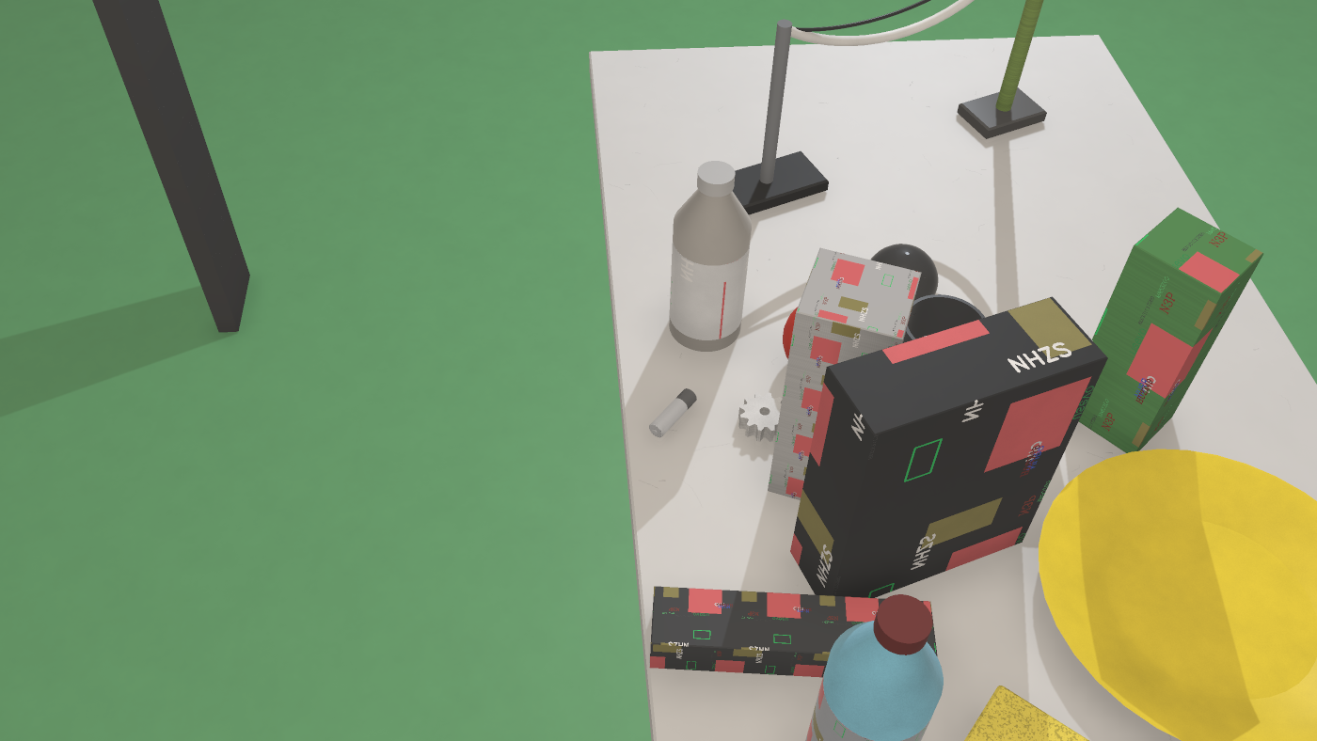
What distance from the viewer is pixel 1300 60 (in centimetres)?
296.1

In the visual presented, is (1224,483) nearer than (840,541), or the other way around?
(840,541)

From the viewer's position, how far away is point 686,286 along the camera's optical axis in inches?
38.56

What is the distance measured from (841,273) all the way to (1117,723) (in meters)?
0.369

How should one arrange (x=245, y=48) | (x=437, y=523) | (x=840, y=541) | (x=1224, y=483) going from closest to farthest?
(x=840, y=541) < (x=1224, y=483) < (x=437, y=523) < (x=245, y=48)

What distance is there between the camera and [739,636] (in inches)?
31.62

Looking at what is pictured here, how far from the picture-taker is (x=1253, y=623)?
855mm

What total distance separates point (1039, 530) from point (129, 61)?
154.4cm

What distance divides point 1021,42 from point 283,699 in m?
1.375

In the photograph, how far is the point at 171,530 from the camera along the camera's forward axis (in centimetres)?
193.8

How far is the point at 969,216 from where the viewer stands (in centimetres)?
116.2

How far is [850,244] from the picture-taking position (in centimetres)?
113.1

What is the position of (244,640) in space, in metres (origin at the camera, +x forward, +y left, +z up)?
(1.806, 0.649, -0.424)

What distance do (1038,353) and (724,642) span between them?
288 mm

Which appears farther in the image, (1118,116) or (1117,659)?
(1118,116)

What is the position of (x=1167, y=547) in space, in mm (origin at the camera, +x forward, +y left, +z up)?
(898, -397, -138)

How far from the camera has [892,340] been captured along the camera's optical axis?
2.512 feet
